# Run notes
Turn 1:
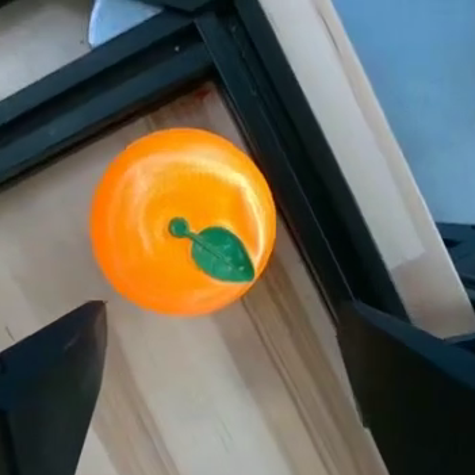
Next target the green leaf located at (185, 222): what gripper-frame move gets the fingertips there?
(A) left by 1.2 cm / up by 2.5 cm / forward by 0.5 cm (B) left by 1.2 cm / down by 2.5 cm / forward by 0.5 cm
A
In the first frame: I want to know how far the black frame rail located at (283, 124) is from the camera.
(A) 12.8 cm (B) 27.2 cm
A
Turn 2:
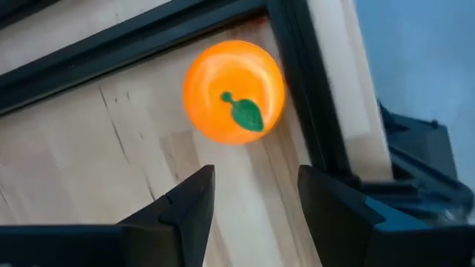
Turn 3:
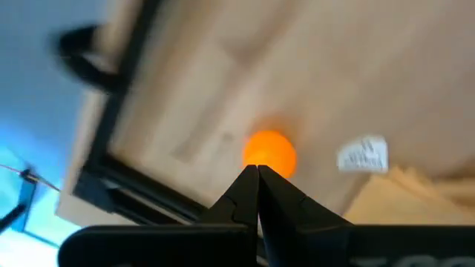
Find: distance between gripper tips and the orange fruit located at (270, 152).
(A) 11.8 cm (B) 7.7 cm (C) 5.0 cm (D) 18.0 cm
A
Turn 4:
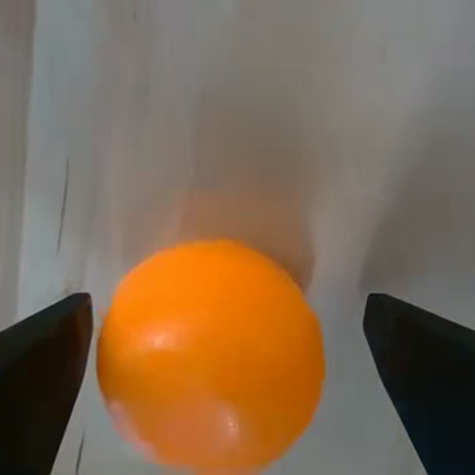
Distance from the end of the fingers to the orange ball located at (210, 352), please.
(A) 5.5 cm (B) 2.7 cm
B
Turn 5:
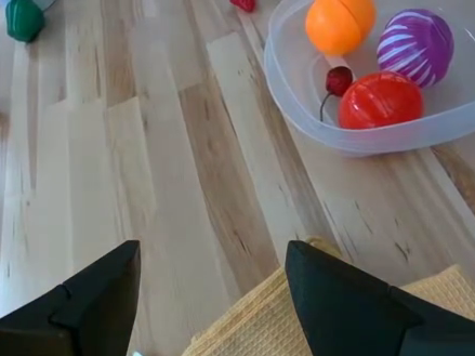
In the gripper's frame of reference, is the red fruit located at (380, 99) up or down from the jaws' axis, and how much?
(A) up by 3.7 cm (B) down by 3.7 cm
A
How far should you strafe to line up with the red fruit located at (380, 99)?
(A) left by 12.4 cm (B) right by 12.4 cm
B
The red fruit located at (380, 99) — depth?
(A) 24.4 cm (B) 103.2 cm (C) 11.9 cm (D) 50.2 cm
A
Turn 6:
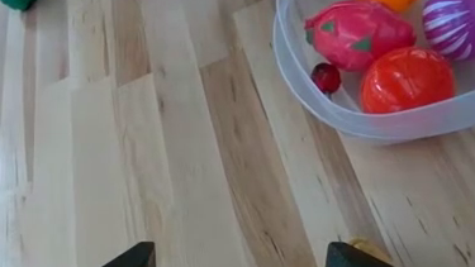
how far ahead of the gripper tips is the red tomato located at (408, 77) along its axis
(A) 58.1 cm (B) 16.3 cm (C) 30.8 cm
B
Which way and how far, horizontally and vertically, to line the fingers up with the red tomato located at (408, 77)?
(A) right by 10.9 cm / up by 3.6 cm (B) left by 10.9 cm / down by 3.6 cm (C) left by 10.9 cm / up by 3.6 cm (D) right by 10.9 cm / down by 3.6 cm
A
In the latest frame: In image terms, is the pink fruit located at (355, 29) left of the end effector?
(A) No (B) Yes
A
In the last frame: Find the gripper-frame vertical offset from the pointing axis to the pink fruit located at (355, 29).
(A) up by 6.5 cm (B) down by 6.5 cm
A
